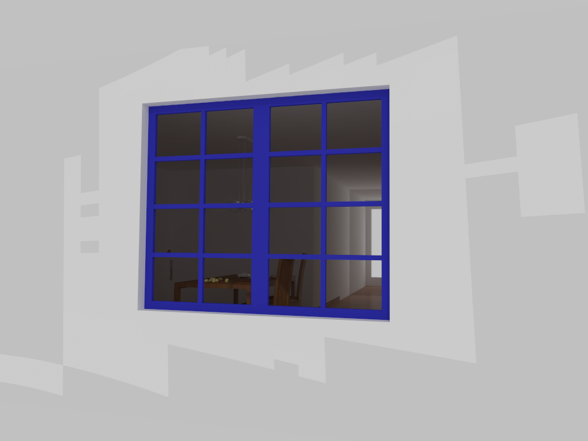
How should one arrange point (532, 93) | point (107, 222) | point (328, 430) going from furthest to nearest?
point (107, 222), point (328, 430), point (532, 93)

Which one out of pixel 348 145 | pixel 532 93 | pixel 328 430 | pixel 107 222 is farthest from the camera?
pixel 348 145

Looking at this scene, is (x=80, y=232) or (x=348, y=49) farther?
(x=80, y=232)

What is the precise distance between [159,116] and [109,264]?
88.7 inches

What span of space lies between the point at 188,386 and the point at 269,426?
599mm

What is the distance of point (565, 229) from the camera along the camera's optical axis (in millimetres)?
2794

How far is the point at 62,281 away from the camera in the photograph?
3649 millimetres

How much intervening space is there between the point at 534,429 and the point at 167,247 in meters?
7.37

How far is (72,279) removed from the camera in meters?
3.63

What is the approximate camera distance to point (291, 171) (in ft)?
28.4

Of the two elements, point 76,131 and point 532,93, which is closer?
point 532,93

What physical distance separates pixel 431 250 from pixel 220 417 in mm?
1710

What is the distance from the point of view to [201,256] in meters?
3.46

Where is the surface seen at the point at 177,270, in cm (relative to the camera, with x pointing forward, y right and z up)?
(915, -209, -89)

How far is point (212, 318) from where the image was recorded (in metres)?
3.33

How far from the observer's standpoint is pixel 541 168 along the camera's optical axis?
2.84 m

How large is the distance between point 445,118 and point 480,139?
0.23 meters

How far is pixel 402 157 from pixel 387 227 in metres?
0.44

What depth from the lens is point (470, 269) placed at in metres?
2.92

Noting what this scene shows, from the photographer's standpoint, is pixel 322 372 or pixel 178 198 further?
pixel 178 198

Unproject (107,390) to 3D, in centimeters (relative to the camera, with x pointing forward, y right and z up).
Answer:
(351, -129, -117)

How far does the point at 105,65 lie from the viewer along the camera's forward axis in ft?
12.0

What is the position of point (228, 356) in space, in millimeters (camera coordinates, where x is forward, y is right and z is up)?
(3283, -420, -876)
